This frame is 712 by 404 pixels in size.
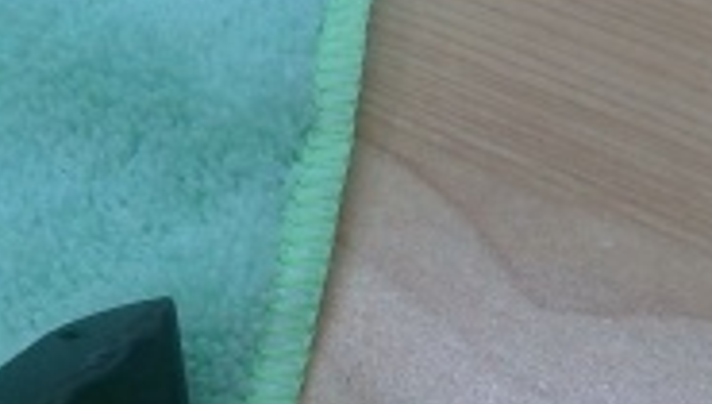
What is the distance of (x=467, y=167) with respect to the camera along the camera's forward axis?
115mm

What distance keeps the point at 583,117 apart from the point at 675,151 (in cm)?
1.4

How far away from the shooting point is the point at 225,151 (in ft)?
0.348

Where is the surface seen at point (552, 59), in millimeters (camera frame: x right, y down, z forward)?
(29, -21, 122)

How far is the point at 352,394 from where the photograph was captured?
102 mm

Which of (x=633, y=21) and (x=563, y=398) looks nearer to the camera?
(x=563, y=398)

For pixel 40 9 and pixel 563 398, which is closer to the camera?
pixel 563 398

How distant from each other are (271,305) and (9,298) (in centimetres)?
2.8

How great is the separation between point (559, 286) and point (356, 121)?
0.122 ft

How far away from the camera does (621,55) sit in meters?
0.120

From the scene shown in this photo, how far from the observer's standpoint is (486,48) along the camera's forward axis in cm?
12.5

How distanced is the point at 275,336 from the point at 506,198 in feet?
0.115

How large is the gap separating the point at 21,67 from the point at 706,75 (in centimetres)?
9.2

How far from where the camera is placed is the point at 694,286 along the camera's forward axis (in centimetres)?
10.0

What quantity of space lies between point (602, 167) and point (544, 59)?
2.0 centimetres

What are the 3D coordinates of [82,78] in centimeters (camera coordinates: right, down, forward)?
(-3.3, -1.5, 11.5)

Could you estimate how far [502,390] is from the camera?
0.098m

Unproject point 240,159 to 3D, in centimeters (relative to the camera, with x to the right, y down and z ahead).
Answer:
(-1.3, -0.5, 10.6)

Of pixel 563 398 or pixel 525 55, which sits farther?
pixel 525 55

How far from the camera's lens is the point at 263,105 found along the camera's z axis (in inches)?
4.25

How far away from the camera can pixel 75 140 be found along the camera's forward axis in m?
0.111
